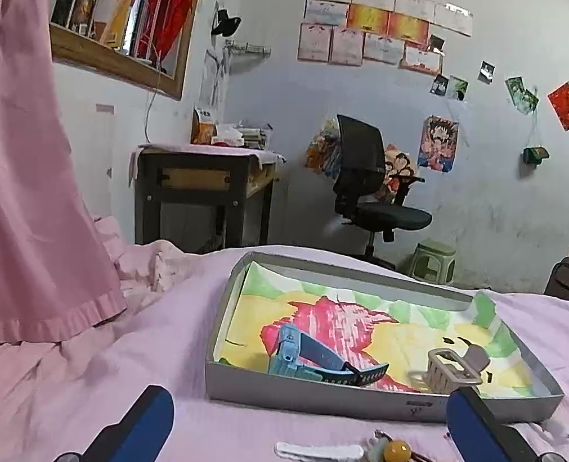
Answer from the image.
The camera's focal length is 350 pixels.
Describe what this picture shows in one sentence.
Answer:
A grey-rimmed tray with a colourful base holds a blue clip and a pale clip on a pinkish bed, with a desk, a black chair, a green stool and papers on the wall behind.
Give me the depth of the white hair clip seen at (317, 451). Answer in a sentence.
Answer:
The estimated depth of the white hair clip seen at (317, 451) from the camera is 19.0 centimeters.
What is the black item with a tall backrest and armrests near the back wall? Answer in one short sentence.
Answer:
It is an office chair.
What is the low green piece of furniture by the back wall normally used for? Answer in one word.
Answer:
Sitting
How much extra distance from the camera does the green stool seen at (434, 262) have compared with the desk seen at (204, 193)? Answer in a sentence.
Answer:
Behind the desk seen at (204, 193), at a greater camera distance, sits the green stool seen at (434, 262), by 92.9 centimeters.
Compare the depth of the spot seen at (317, 353) and point (438, 408). Which is farther? Answer in a sentence.
Answer:
Out of the spot seen at (317, 353) and point (438, 408), the one further from the camera is the spot seen at (317, 353).
